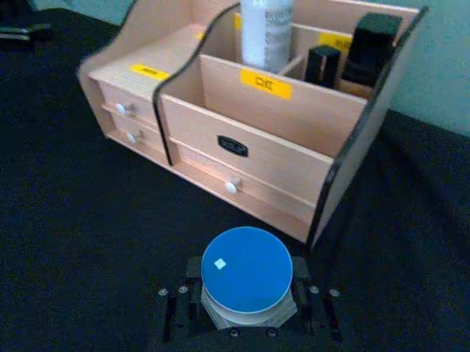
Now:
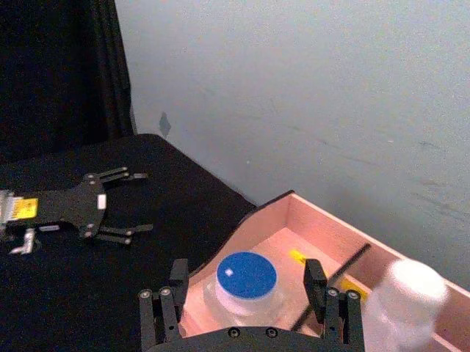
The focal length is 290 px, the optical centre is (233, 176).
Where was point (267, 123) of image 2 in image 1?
out of view
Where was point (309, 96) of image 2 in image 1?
out of view
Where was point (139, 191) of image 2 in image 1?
[51, 52]
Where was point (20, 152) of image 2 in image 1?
out of view
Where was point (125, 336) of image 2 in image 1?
[58, 143]
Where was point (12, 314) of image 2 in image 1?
out of view
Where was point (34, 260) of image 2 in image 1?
out of view
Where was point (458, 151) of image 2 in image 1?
out of view
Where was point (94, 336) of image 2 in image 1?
[27, 149]
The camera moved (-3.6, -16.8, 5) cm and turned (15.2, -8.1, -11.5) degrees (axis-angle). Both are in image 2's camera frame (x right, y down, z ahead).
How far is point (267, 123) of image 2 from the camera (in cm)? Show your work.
Same point in image 1: out of view, so can't triangulate
Depth by eye: about 48.0 cm
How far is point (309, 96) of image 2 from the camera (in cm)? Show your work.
Same point in image 1: out of view, so can't triangulate
Depth by eye: about 39.8 cm
